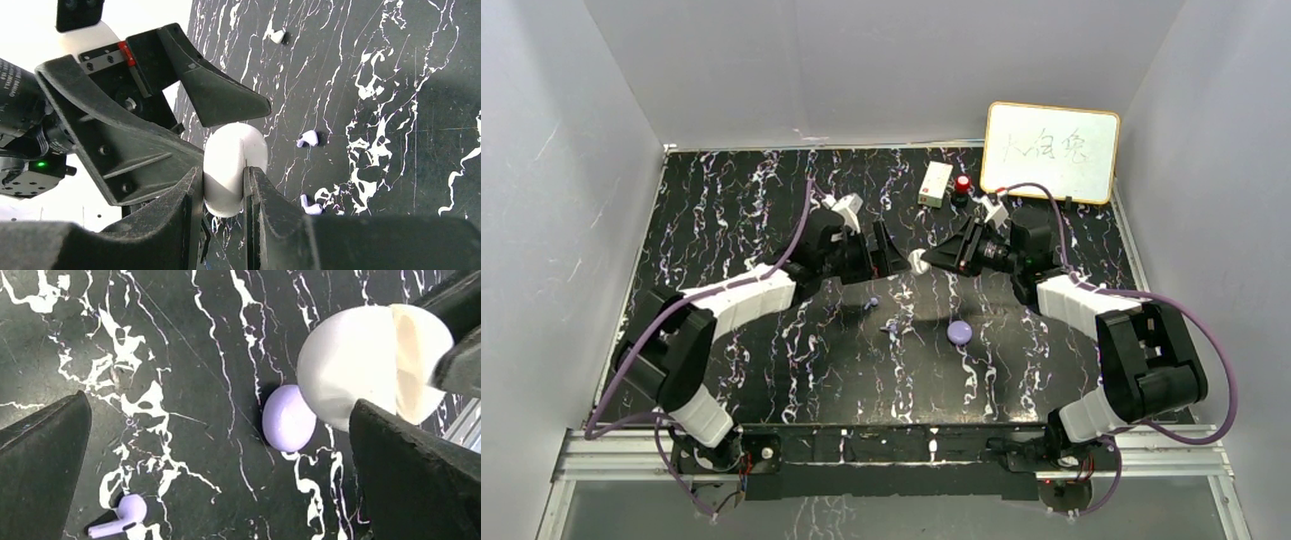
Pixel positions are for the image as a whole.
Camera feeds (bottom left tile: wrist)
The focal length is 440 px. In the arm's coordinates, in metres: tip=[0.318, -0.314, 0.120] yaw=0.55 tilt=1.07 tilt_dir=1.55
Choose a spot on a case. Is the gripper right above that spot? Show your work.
Case: pixel (359, 366)
Spot straight below the gripper: (78, 382)
Gap right in the picture ≈ 0.025 m
Gap up in the picture ≈ 0.015 m
Picture right, in the arm's axes = (cos(yaw), sin(yaw)) = (cos(0.55), sin(0.55)) = (0.853, 0.523)
Picture up, in the arm's axes = (-sin(yaw), cos(yaw)) = (-0.523, 0.853)
Move = gap right × picture right + gap up × picture up = 0.025 × (0.853, 0.523) + 0.015 × (-0.523, 0.853) = (0.013, 0.026) m
Goal = tip + move = (0.318, -0.314) + (0.013, 0.026) = (0.331, -0.288) m
Length of the move = √(0.013² + 0.026²) = 0.029 m
Lined up (within 0.02 m)? 0.029 ≥ 0.02, so no
